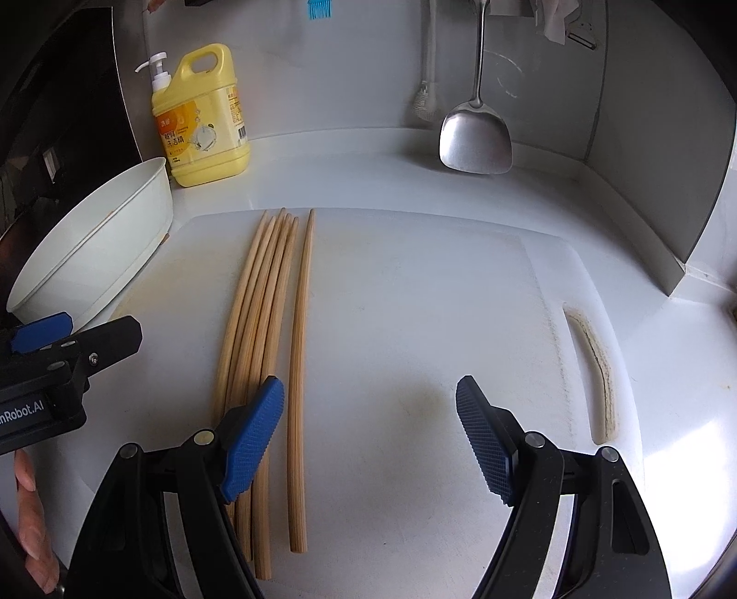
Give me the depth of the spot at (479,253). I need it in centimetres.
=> Seen from the camera, the spot at (479,253) lies at a depth of 19.4 centimetres.
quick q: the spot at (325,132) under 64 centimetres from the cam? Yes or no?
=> Yes
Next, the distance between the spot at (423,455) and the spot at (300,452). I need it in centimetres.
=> Between the spot at (423,455) and the spot at (300,452), the distance is 5.3 centimetres.
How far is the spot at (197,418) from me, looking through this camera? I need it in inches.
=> The depth of the spot at (197,418) is 4.7 inches.
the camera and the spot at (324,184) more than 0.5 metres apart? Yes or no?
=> No
